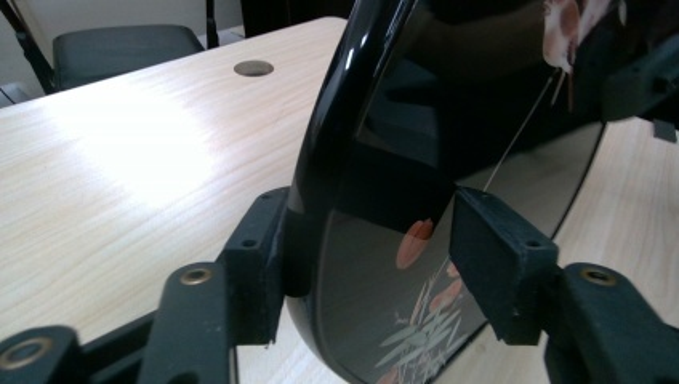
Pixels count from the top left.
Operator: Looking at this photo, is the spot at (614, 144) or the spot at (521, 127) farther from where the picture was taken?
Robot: The spot at (614, 144).
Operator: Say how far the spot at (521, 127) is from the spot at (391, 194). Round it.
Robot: About 0.07 meters.
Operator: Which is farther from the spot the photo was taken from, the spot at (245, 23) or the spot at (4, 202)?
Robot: The spot at (245, 23).
